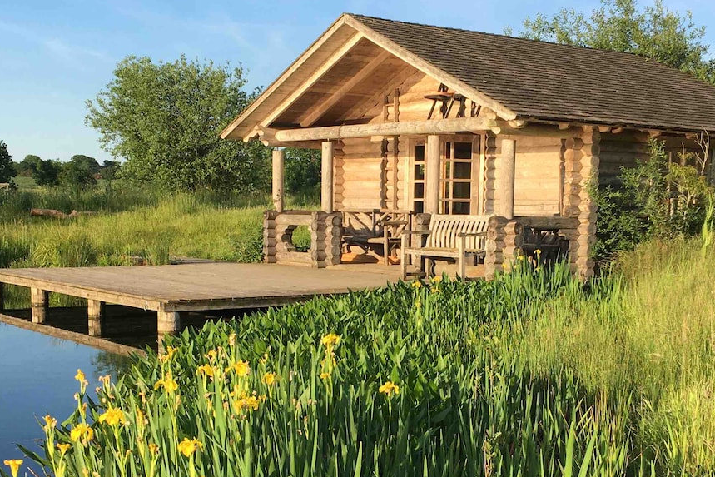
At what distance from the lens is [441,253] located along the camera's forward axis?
12133 millimetres

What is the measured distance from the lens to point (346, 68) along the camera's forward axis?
15.2 m

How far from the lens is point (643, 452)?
407 centimetres

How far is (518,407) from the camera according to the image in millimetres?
4635

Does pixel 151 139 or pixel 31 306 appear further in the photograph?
pixel 151 139

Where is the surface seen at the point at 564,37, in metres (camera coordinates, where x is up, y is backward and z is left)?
(7.11, -31.35, -7.31)

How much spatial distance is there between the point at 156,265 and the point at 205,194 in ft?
48.3

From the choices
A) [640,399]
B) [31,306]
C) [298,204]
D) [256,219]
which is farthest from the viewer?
[298,204]

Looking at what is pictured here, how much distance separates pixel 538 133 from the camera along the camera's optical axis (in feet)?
40.5

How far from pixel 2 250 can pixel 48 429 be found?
16427mm

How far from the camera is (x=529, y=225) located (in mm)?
12193

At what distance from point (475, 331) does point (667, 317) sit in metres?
1.41

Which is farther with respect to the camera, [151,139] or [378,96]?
[151,139]

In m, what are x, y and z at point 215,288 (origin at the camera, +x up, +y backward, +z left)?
(-0.63, -11.30, 1.79)

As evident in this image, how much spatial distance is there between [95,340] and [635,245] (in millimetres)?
7573

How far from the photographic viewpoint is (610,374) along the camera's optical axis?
549 centimetres

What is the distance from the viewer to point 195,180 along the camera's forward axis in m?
35.5

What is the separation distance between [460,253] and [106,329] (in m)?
5.25

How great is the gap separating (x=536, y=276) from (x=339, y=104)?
28.1 feet

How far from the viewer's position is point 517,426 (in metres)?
4.42

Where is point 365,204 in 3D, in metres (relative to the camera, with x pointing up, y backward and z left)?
(0.66, -17.31, -0.16)

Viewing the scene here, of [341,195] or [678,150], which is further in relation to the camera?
[341,195]

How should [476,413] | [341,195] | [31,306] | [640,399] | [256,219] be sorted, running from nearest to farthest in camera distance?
[476,413] → [640,399] → [31,306] → [341,195] → [256,219]
